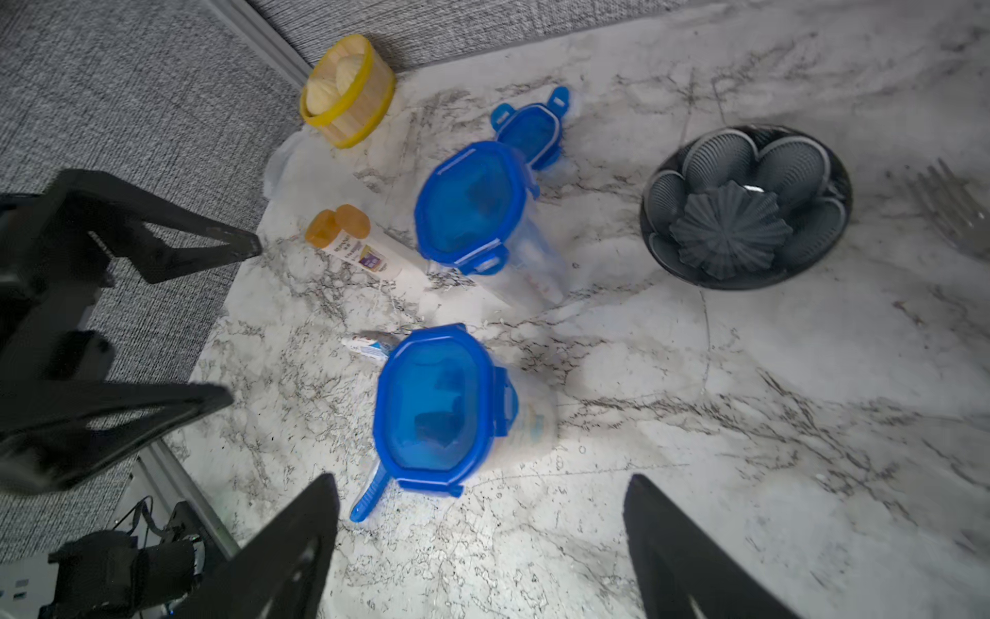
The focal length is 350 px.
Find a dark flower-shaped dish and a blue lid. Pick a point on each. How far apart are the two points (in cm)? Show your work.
Dark flower-shaped dish: pixel (771, 160), depth ≈ 24.5 cm
Blue lid: pixel (472, 196), depth ≈ 24.2 cm
Gap in the image plane ≈ 21.4 cm
Depth gap = 24.5 - 24.2 = 0.3 cm
Distance = √(gap in the image plane² + depth gap²) = √(21.4² + 0.3²) = 21.4 cm
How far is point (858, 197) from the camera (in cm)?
25.0
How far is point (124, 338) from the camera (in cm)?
61.9
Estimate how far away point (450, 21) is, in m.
0.517
